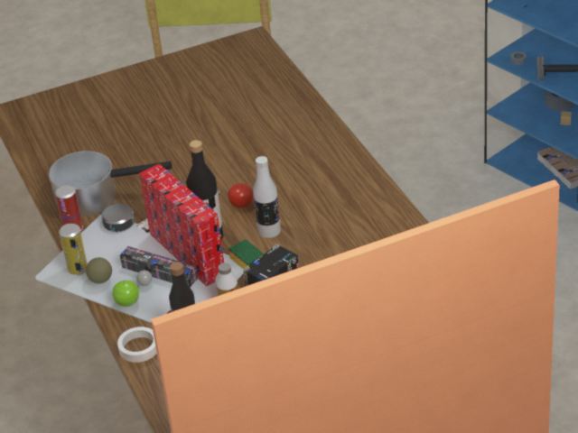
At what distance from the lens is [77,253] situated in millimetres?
3889

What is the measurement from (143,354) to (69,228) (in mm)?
419

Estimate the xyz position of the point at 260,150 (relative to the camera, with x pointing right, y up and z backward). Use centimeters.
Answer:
(-7.9, 18.5, -430.0)

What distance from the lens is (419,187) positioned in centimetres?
543.2

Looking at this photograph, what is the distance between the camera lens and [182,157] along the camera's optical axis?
14.113ft

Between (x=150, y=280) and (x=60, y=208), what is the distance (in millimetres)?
339

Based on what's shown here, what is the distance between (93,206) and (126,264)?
26.3cm

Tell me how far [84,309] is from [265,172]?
138.9 centimetres

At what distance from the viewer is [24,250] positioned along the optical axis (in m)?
5.325

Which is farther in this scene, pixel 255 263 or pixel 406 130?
pixel 406 130

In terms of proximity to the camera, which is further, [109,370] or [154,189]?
[109,370]

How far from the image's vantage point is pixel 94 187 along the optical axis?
13.377ft

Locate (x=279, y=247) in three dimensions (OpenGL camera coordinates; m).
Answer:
(-0.024, -0.078, -3.843)

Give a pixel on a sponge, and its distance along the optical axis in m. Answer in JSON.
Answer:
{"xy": [244, 253], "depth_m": 3.896}

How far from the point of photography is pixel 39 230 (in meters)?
5.405

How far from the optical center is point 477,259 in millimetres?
3270

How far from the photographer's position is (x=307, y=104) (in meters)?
4.458

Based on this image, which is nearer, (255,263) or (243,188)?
(255,263)
